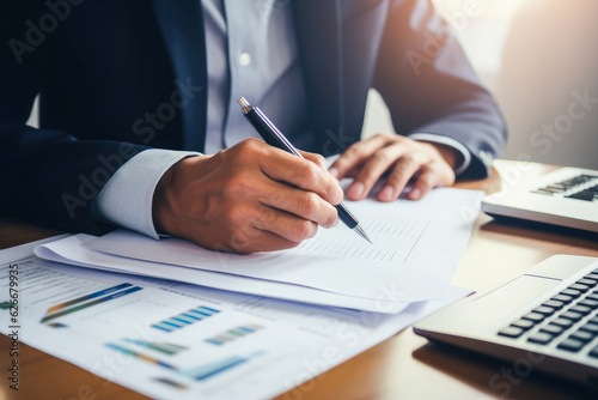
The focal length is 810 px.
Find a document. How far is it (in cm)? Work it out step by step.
Position in the image: (339, 249)
Endpoints: (87, 246), (468, 238)
Apparent size = √((468 − 87)² + (246 − 238)²) = 381 px
True size ≈ 26.2 cm
Depth = focal length × true size / apparent size = 810 × 26.2 / 381 = 55.7 cm
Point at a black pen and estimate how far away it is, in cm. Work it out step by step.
Position in the image: (286, 145)
Endpoints: (238, 98), (371, 242)
Apparent size = √((371 − 238)² + (242 − 98)²) = 196 px
True size ≈ 13.8 cm
Depth = focal length × true size / apparent size = 810 × 13.8 / 196 = 57.0 cm
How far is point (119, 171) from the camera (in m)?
0.604
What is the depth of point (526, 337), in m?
0.425
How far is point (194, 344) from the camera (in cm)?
43.7
